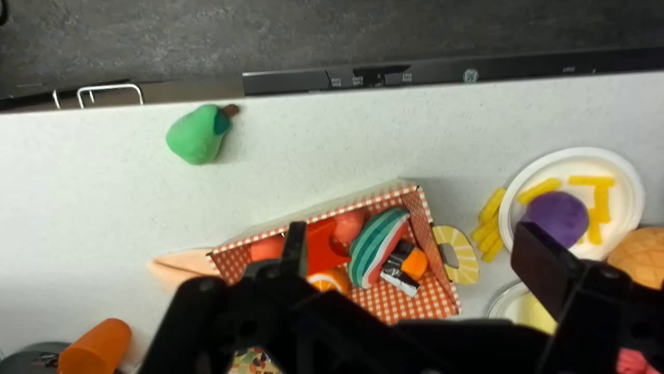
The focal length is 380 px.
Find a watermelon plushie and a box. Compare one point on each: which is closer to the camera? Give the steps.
Watermelon plushie: pixel (375, 249), depth ~ 48.5 cm
Box: pixel (438, 249), depth ~ 43.9 cm
Comparison: 43.9 < 48.5
Closer: box
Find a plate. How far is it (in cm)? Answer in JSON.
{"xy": [635, 192], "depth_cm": 48.3}
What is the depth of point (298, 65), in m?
1.330
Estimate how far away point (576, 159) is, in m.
0.477
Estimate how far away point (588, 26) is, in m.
1.203
